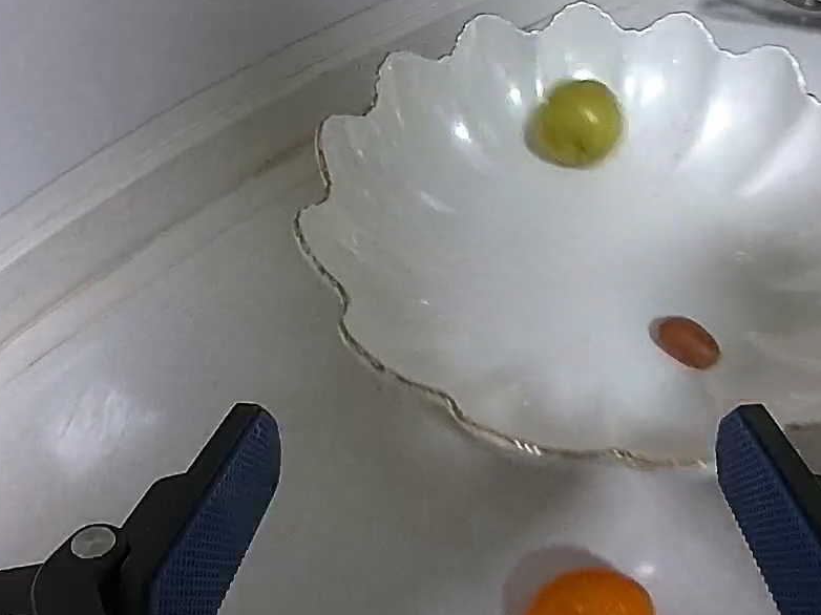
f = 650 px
[request] Rejecting the object shown higher in the frame, which of the round green fruit seen at (574, 121) or the small reddish oval fruit seen at (685, 341) would be chosen?
[reply] The small reddish oval fruit
[request] Using the usual image convention with the origin at the top-left corner, which has a smaller row index: the small reddish oval fruit seen at (685, 341) or the round green fruit seen at (574, 121)?
[reply] The round green fruit
